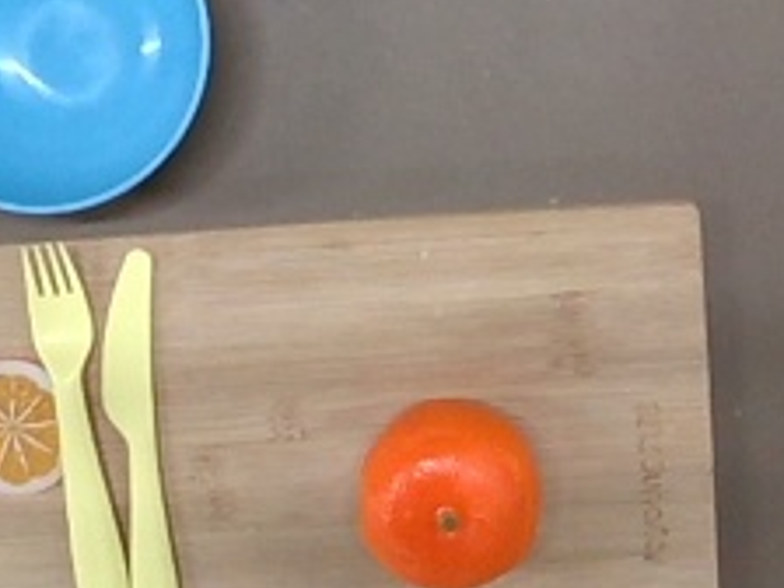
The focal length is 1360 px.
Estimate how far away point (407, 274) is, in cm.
56.9
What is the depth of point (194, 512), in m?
0.58
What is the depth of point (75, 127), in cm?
56.6
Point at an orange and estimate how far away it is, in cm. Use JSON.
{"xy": [453, 484], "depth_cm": 51.7}
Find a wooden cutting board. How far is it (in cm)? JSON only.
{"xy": [299, 334], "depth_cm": 57.1}
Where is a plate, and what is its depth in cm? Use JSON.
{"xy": [40, 8], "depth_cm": 56.4}
